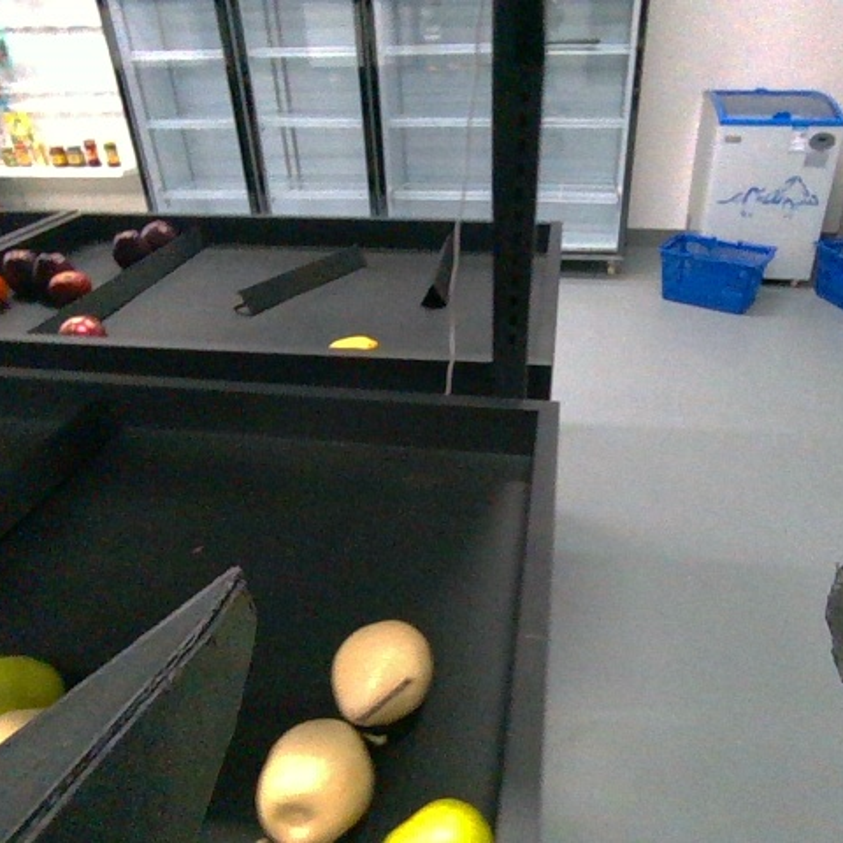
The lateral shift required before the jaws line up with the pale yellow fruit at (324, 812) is 10.1 centimetres left.
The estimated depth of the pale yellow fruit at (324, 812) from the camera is 44.7 centimetres.
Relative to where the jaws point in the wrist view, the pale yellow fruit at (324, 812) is 36.8 centimetres down.
